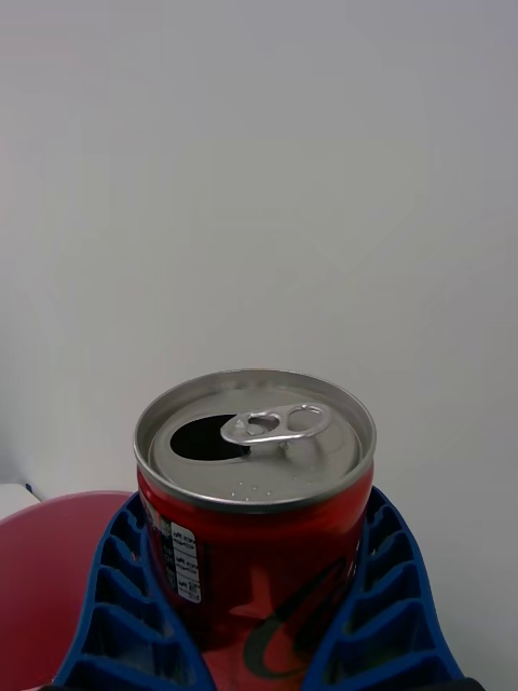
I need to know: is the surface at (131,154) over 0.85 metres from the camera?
no

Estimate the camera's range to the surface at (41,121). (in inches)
18 inches

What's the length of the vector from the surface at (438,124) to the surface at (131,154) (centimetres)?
27 centimetres

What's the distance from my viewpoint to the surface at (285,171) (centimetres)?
28 centimetres

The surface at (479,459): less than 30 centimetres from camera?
yes

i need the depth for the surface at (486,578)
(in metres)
0.26 metres

